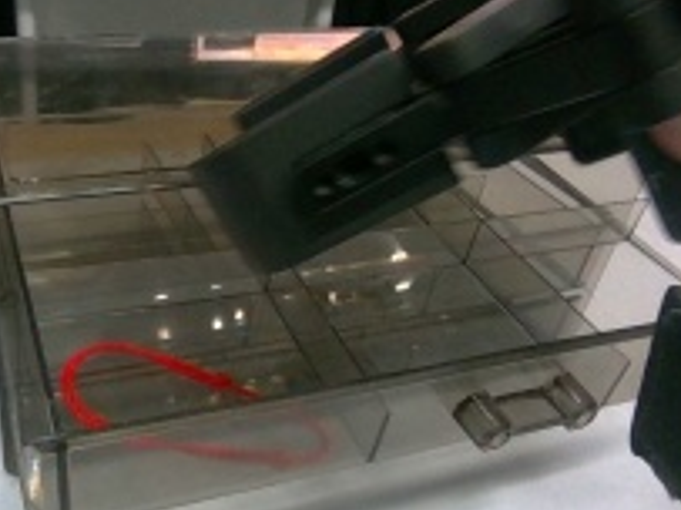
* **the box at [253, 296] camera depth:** 232 millimeters
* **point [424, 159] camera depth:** 120 millimeters
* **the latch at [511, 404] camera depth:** 181 millimeters
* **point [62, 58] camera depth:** 271 millimeters
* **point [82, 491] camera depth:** 136 millimeters
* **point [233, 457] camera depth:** 151 millimeters
